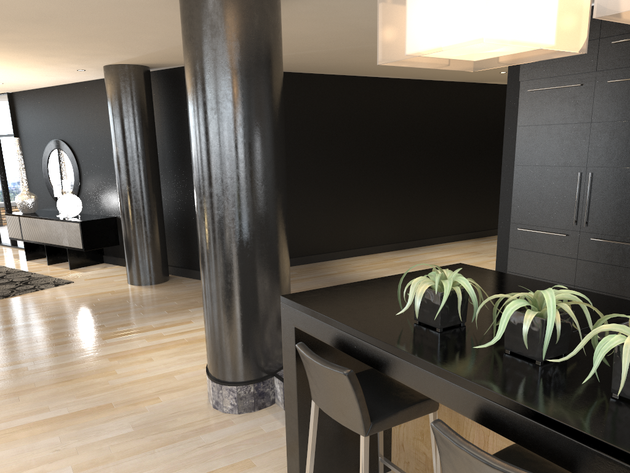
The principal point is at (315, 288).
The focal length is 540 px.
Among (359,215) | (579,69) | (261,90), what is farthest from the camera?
(359,215)

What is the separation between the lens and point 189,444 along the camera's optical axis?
10.8ft

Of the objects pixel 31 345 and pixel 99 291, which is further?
pixel 99 291

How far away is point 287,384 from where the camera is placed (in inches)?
103

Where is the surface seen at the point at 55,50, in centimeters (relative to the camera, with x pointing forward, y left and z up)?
(551, 264, 242)

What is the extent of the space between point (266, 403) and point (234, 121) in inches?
73.1

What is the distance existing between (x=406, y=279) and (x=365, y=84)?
6231 millimetres

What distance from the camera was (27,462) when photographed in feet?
10.3

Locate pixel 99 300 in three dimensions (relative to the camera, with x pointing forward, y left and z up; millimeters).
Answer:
(6541, 2597, -140)

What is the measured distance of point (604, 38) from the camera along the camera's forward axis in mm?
4124

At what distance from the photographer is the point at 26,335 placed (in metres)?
5.35

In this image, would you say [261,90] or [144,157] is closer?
[261,90]

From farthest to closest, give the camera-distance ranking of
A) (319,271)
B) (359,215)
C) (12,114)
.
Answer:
(12,114) → (359,215) → (319,271)

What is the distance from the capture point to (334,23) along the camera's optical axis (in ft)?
15.0

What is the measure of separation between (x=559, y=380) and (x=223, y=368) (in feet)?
8.04

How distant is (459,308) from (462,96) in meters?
8.30

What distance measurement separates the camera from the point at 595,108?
4.26 meters

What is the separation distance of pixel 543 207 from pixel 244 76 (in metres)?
2.96

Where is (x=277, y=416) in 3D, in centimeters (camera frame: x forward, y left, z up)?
(363, 25, -85)

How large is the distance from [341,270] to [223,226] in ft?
14.9

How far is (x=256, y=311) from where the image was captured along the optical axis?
11.7ft

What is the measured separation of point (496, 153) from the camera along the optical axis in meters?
9.99
